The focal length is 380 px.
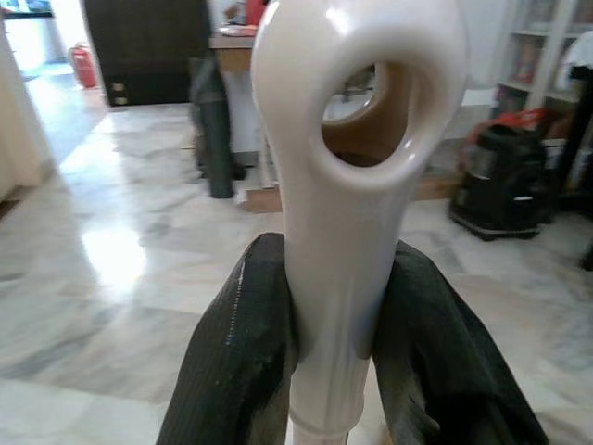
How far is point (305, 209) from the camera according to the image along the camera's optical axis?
0.197 ft

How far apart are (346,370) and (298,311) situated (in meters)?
0.022

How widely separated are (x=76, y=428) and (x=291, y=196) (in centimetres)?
104.6

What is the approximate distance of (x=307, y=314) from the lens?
0.073 m

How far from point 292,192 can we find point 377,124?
2.0 cm

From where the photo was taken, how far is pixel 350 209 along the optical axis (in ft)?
0.191

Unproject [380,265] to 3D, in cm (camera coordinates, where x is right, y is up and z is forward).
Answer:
(1.4, -0.8, 6.7)

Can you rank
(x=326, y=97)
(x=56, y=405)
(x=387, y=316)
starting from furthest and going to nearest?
1. (x=56, y=405)
2. (x=387, y=316)
3. (x=326, y=97)

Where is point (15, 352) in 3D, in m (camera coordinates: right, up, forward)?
(-0.764, -0.352, 0.998)

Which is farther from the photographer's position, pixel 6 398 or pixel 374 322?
pixel 6 398

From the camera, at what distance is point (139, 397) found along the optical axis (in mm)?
898

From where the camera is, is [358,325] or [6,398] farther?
[6,398]

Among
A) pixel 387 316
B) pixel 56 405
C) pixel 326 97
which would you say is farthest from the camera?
pixel 56 405

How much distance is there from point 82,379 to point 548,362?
1.192 metres

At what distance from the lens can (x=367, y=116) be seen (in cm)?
6.6

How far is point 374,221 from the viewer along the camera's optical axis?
0.060 meters

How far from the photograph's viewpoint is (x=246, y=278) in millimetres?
74

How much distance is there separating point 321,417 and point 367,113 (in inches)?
3.08

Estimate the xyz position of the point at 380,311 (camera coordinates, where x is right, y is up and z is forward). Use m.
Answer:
(0.016, -0.018, 0.077)

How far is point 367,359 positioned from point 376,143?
2.03 inches

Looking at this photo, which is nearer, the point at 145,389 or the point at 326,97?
the point at 326,97

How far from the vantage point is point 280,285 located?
0.072m

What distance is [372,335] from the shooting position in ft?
0.263
